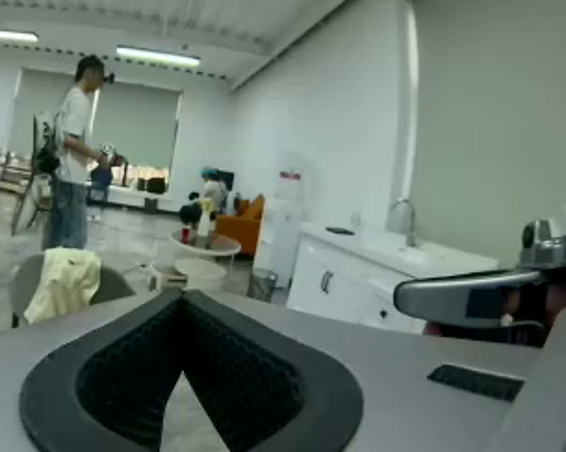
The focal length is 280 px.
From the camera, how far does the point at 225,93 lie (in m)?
4.57

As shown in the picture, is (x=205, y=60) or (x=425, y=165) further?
(x=205, y=60)

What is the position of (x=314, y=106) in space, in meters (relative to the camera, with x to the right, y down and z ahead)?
(0.365, -1.165, 2.746)

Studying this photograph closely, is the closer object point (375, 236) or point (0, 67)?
point (375, 236)

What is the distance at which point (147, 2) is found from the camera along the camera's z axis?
224.1 cm

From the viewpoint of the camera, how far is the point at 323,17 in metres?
2.52

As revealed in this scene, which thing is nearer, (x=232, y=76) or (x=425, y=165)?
(x=425, y=165)

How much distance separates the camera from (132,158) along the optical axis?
4.20 metres

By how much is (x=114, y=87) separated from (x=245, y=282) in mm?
3857

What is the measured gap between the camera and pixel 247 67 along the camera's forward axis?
4.06m

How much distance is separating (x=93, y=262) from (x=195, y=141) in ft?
14.39

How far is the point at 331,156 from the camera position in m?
2.53

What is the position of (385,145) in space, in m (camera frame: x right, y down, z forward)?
(0.732, -0.528, 1.999)

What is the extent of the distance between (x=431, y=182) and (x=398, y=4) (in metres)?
1.29

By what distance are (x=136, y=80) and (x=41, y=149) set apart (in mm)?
3519

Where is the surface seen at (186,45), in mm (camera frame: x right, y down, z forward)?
(-1248, -2609, 3344)

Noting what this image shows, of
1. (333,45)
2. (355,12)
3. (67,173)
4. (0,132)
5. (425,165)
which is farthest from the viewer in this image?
(0,132)

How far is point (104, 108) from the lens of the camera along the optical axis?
3.77 metres

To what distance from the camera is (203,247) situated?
221.3cm

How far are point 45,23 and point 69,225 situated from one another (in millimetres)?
3048

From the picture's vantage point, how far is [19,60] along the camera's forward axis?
2.65 m

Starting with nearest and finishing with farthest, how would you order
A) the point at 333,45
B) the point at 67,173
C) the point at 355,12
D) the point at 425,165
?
the point at 67,173, the point at 425,165, the point at 355,12, the point at 333,45

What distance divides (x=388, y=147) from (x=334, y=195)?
649mm
